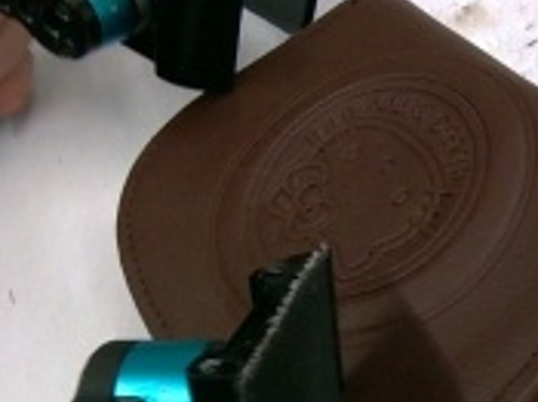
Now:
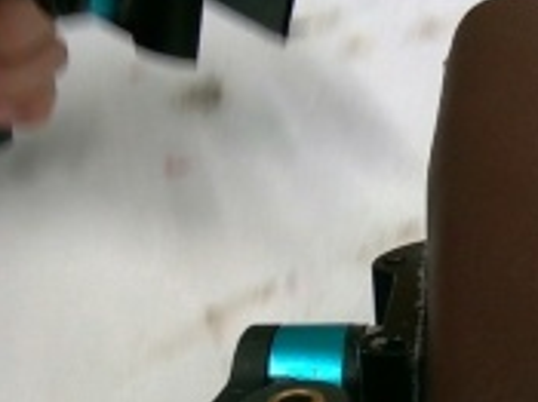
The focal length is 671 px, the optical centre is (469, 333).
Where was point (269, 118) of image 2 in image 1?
out of view
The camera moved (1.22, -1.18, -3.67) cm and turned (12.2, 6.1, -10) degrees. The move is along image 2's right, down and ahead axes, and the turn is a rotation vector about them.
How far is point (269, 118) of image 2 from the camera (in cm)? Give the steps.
In image 1: out of view, so can't triangulate
Depth ~ 28.7 cm
